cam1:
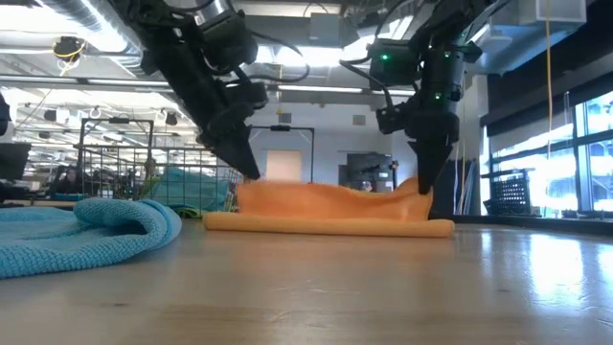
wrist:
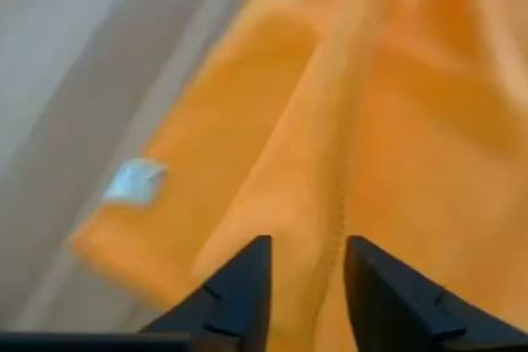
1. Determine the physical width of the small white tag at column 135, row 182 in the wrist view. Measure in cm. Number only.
2.4
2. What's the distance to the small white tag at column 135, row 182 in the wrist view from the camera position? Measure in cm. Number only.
18.9
